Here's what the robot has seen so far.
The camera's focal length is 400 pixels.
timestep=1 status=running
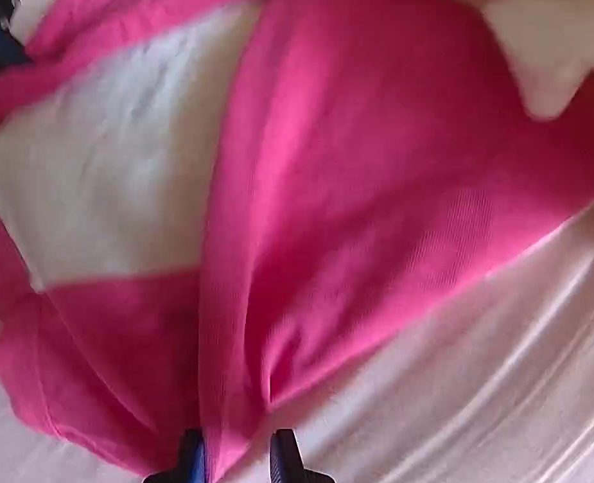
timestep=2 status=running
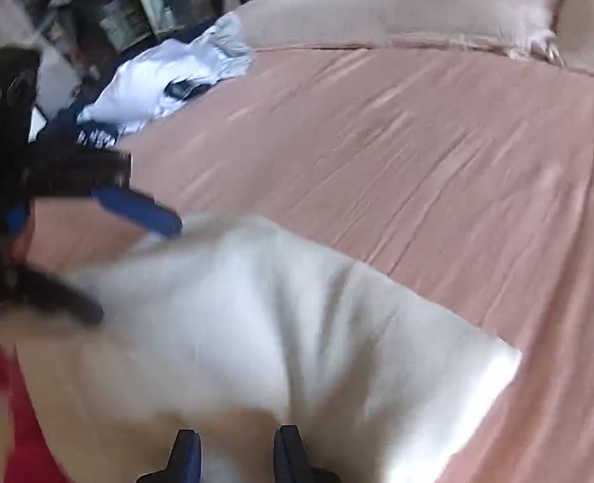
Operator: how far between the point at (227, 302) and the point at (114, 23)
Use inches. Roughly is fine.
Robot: 70 inches
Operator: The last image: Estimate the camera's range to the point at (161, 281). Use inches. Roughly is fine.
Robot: 8 inches
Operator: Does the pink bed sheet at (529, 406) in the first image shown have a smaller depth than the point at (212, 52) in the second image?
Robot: yes
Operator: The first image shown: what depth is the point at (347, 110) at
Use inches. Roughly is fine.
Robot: 6 inches
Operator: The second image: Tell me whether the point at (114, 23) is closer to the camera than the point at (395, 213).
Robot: no
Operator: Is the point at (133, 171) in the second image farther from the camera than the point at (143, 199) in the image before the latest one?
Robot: yes
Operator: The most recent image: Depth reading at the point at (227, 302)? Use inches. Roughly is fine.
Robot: 7 inches
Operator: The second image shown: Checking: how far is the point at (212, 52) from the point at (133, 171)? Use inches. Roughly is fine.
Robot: 12 inches
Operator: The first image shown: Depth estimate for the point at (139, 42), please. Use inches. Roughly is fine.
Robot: 7 inches
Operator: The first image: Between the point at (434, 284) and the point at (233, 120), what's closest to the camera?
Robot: the point at (434, 284)
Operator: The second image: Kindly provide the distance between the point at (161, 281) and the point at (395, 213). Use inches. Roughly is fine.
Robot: 6 inches
